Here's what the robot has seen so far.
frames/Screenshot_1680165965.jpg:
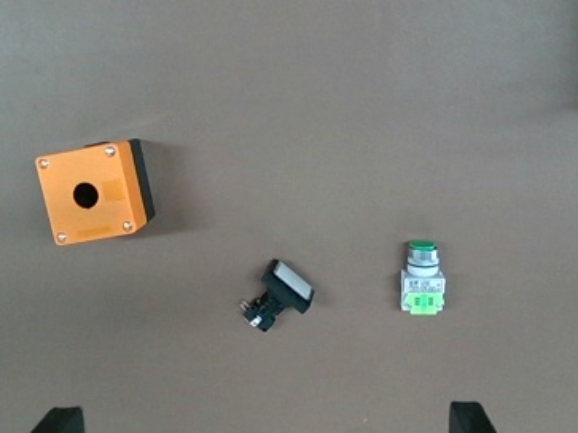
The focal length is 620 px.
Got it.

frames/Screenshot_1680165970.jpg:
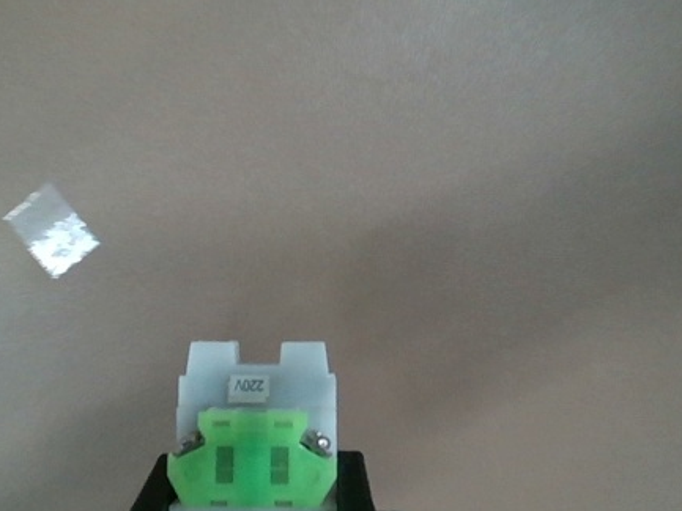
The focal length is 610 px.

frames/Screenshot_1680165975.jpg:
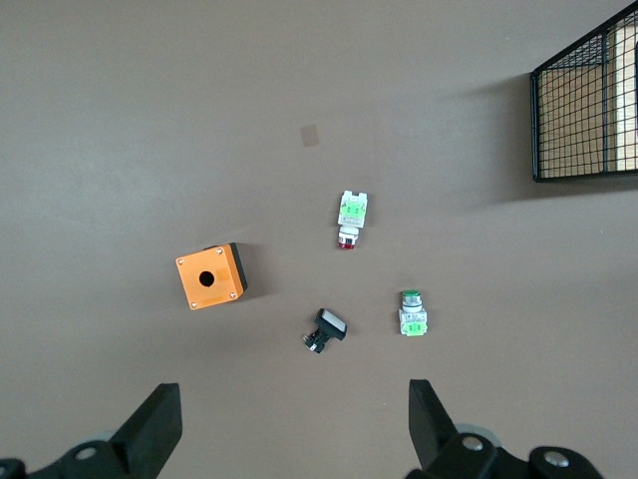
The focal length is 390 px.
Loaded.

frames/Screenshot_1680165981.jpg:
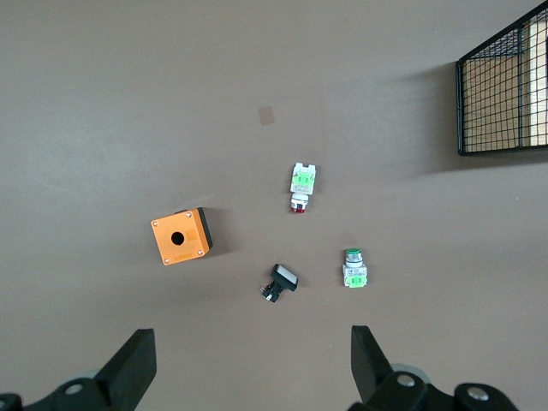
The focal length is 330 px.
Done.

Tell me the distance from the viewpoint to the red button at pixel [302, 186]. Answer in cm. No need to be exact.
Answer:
55 cm or so.
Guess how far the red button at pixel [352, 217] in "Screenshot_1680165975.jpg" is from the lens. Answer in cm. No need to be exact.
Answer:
I'd say 55 cm.
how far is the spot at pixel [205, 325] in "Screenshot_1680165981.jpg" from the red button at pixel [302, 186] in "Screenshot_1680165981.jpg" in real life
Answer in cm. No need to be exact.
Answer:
It's about 32 cm.
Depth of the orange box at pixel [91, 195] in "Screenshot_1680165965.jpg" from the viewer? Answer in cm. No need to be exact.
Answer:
Around 52 cm.
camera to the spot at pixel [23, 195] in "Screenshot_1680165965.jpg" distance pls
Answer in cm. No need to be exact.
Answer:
Depth: 59 cm.
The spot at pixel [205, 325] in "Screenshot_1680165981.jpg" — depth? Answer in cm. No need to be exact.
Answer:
62 cm or so.
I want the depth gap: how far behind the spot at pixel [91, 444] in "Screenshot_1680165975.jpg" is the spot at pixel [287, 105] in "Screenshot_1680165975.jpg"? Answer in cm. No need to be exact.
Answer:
Something like 46 cm.
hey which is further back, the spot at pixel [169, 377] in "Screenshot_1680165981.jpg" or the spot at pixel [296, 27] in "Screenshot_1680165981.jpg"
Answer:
The spot at pixel [169, 377] in "Screenshot_1680165981.jpg" is farther.
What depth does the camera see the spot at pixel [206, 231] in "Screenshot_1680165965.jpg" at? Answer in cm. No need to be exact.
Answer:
I'd say 58 cm.
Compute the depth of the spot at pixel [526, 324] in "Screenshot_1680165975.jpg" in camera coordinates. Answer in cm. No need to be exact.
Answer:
It's about 59 cm away.
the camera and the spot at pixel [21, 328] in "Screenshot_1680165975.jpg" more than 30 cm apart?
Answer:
yes
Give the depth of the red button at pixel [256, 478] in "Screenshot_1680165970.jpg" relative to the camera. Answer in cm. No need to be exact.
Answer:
It's roughly 14 cm from the lens.
